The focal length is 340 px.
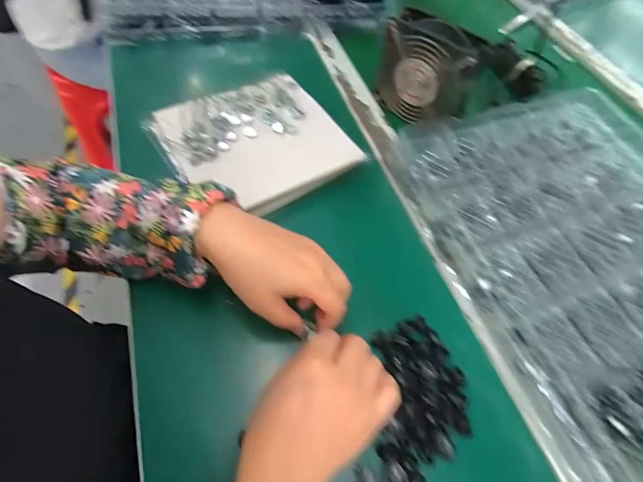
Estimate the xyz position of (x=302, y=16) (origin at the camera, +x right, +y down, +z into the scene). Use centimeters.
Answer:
(-3.1, -36.1, 55.3)

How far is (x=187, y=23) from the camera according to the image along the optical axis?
1.746ft

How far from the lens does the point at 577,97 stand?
451mm

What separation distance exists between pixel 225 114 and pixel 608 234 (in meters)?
0.450

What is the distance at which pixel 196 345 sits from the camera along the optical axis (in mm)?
334

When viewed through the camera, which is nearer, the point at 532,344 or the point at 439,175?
the point at 532,344

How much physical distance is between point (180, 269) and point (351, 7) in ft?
1.702

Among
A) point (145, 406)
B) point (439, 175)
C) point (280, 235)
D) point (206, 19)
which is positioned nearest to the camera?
point (280, 235)

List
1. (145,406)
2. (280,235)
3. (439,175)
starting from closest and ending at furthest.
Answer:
1. (280,235)
2. (145,406)
3. (439,175)

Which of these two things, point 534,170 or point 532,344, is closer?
point 532,344

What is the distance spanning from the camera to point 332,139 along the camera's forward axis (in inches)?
16.07

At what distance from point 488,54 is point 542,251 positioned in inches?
16.34

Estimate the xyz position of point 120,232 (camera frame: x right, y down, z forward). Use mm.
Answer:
(-159, -7, 273)

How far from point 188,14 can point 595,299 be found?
64.9 cm

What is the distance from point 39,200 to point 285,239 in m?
0.188

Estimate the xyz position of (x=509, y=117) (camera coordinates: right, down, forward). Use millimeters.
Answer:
(233, -153, 427)

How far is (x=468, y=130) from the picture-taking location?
16.00 inches

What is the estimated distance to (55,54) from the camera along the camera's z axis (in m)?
0.872

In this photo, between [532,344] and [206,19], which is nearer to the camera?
[532,344]

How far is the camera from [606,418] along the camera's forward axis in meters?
0.262

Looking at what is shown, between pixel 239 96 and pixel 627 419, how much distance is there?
506 millimetres

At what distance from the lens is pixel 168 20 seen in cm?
51.9

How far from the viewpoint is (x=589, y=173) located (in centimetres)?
41.4
